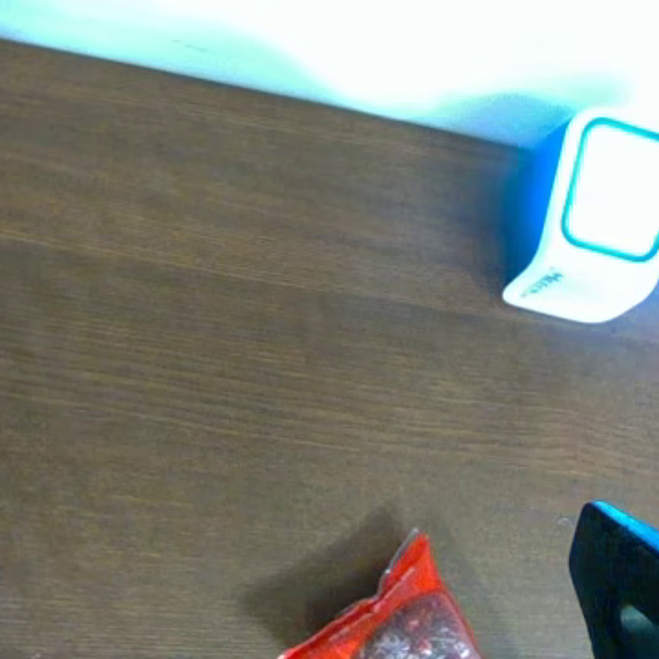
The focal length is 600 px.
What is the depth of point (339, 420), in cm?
38.9
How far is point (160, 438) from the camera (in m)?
0.365
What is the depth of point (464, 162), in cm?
46.1
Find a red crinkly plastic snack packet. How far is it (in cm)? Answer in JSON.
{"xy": [399, 625], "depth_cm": 33.0}
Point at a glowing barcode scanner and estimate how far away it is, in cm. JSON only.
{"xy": [603, 185], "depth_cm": 38.4}
